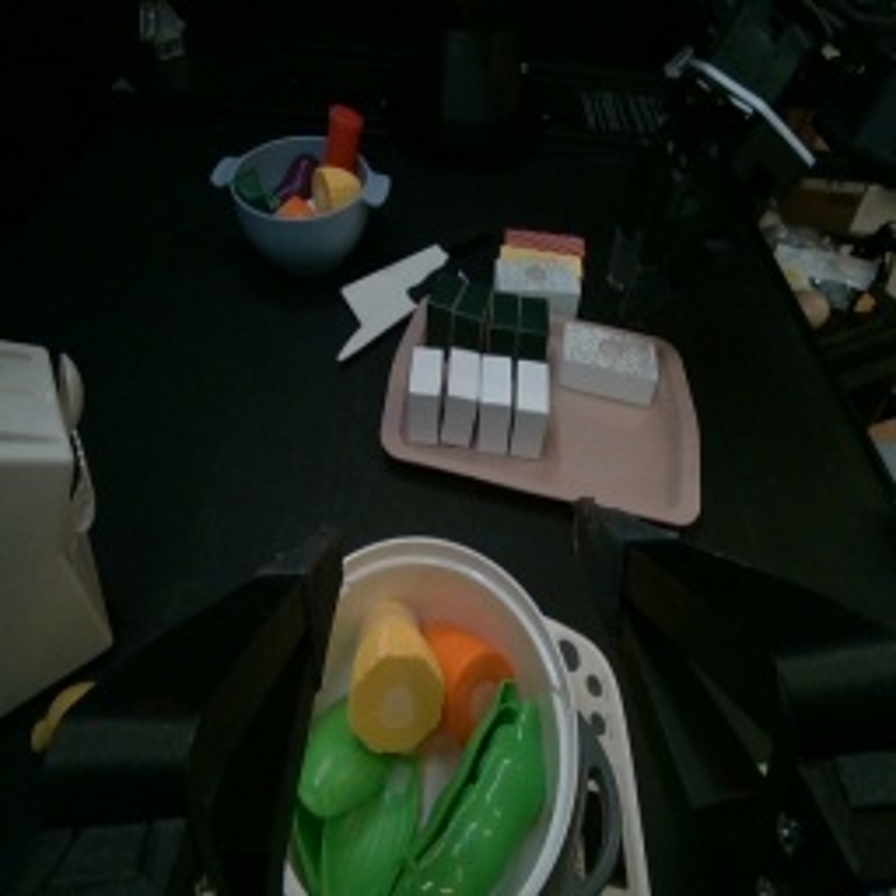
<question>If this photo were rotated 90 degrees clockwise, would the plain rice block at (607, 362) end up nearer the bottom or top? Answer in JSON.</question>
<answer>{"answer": "bottom"}</answer>
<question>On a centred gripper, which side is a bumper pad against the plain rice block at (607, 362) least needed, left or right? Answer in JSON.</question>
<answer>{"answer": "left"}</answer>
